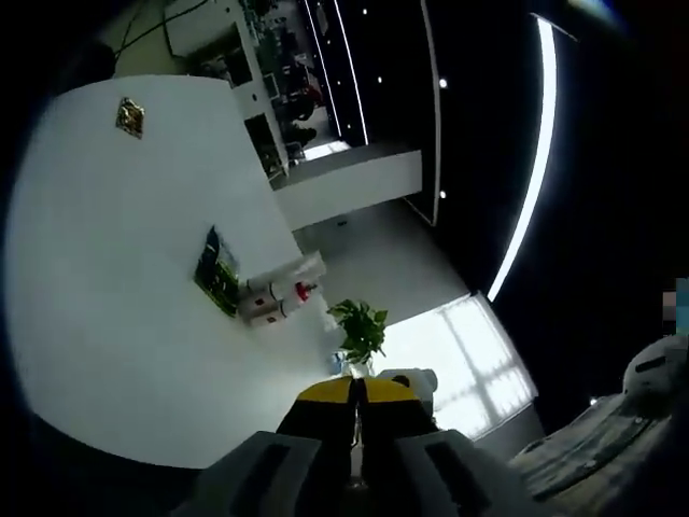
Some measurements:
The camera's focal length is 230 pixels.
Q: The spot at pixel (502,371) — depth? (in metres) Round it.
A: 2.1
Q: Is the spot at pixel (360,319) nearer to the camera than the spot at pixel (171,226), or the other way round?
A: spot at pixel (171,226)
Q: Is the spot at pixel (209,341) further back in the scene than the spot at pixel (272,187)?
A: nope
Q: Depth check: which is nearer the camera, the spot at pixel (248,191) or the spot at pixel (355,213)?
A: spot at pixel (248,191)
